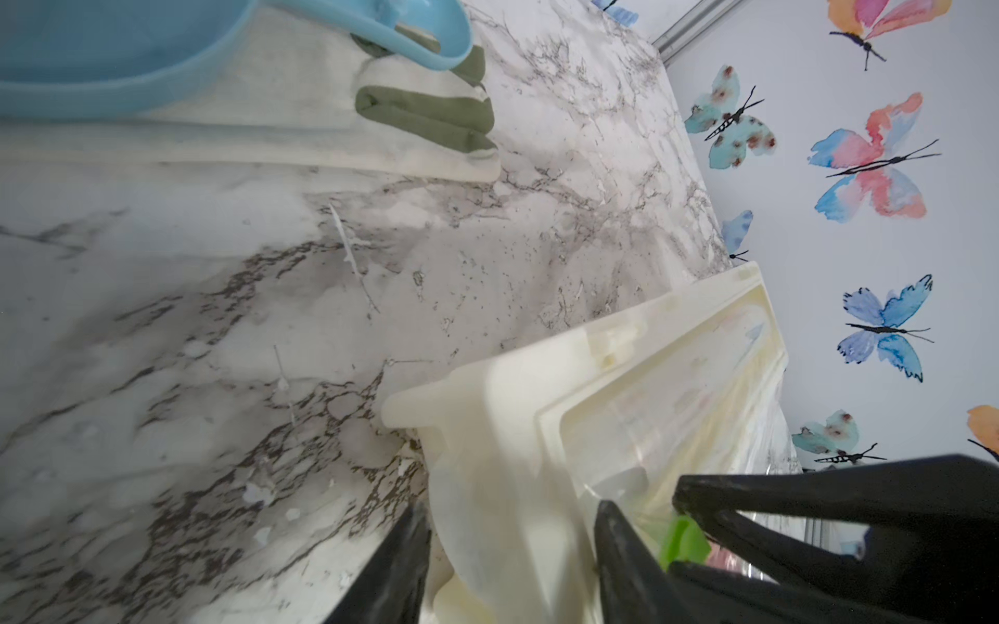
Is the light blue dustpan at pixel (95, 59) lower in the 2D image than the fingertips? no
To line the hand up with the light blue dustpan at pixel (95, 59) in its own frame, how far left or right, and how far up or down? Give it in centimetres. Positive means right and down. -11.7, -10.5
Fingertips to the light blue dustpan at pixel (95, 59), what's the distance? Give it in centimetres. 16.7
